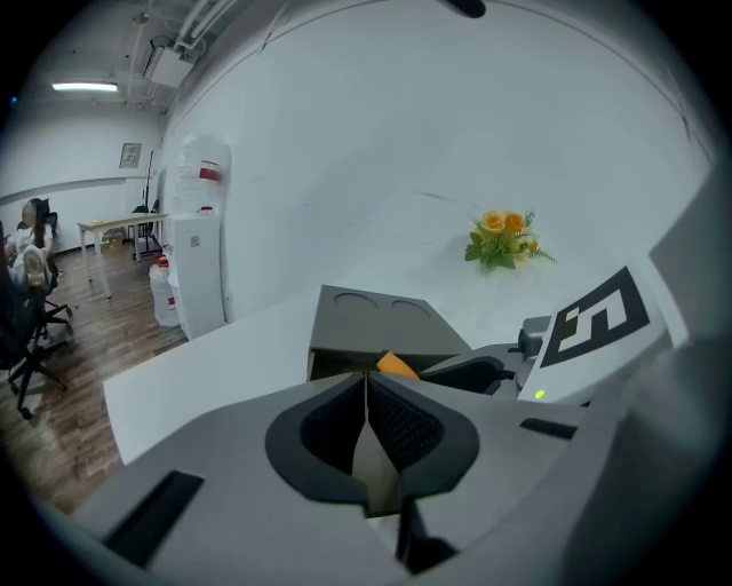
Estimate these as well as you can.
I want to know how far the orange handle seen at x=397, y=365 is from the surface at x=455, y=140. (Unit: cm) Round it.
I'd say 55cm.
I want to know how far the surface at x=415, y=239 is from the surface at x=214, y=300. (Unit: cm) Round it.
I'd say 125cm.
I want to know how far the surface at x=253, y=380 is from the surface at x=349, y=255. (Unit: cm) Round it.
I'd say 45cm.
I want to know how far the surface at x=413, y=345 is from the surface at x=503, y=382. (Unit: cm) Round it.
I'd say 12cm.
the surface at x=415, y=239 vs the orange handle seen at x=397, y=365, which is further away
The surface at x=415, y=239, I'd say.
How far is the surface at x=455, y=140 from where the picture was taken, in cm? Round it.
I'd say 34cm.
